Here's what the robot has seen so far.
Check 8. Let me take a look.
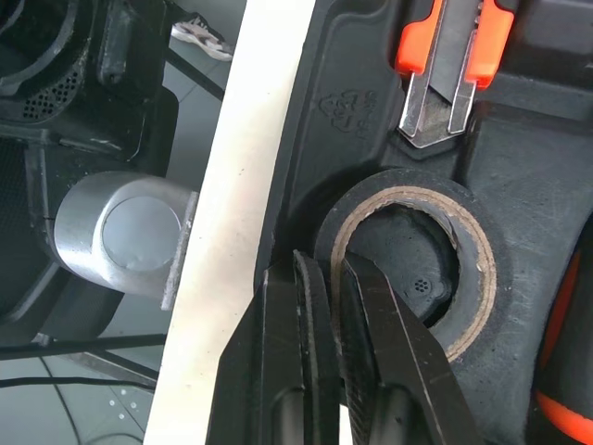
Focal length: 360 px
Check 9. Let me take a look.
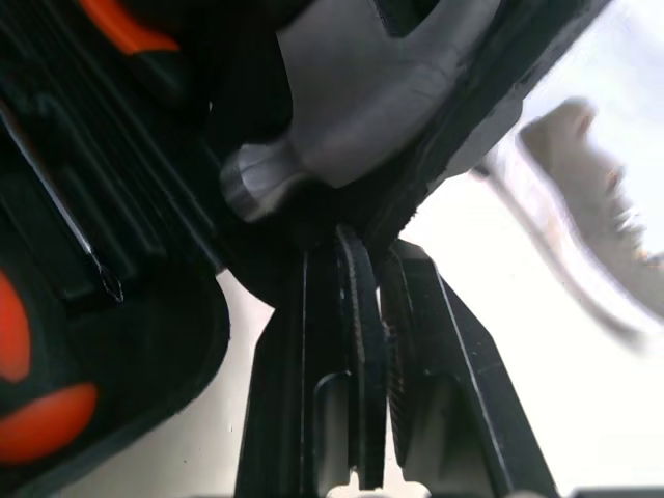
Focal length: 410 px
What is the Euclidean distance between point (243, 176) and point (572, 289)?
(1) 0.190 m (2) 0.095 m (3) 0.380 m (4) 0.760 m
3
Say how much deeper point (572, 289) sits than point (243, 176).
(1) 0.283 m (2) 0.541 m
1
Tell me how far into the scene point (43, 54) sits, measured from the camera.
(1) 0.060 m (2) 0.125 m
2
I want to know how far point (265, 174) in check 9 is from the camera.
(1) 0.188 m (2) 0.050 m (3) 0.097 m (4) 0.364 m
3
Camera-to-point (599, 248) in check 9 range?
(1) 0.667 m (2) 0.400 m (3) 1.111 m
2
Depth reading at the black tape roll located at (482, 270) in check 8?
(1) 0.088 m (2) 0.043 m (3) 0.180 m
1
